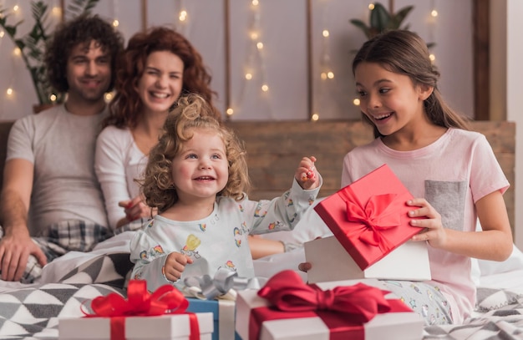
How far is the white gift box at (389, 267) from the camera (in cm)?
137.3
